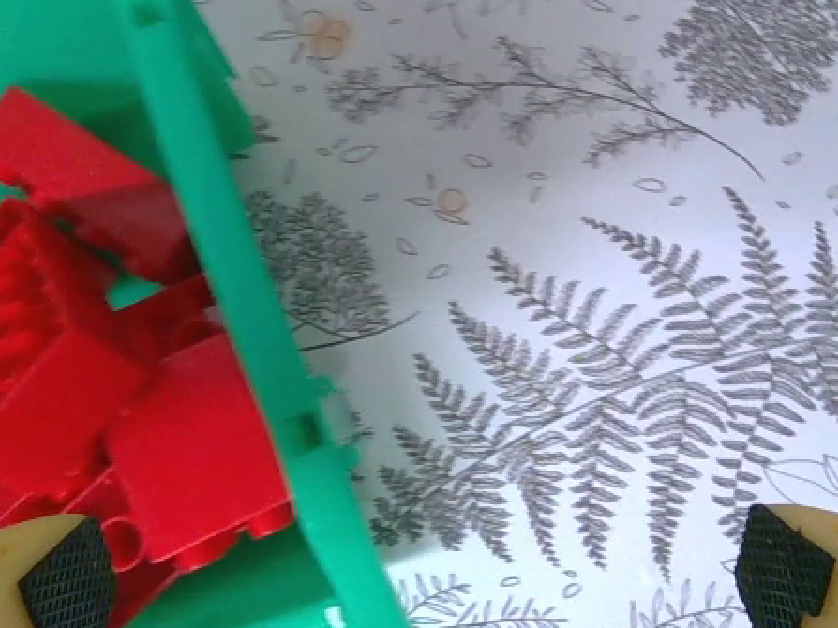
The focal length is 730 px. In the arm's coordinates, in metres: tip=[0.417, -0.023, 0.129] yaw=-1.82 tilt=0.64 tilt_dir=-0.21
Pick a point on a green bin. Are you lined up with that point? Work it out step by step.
Green bin: at (214, 248)
Going straight down, the gripper lands at: (432, 475)
Error right in the picture ≈ -0.039 m
Error up in the picture ≈ 0.048 m
Picture right, in the arm's axes = (cos(yaw), sin(yaw)) = (cos(-1.82), sin(-1.82)) = (-0.247, -0.969)
Picture up, in the arm's axes = (-sin(yaw), cos(yaw)) = (0.969, -0.247)
Move = error right · picture right + error up · picture up = -0.039 · (-0.247, -0.969) + 0.048 · (0.969, -0.247) = (0.056, 0.026) m
New position = tip + move = (0.417, -0.023) + (0.056, 0.026) = (0.473, 0.003) m
Distance to move = √(0.056² + 0.026²) = 0.062 m
Lined up (within 0.02 m)? 0.062 ≥ 0.02, so no
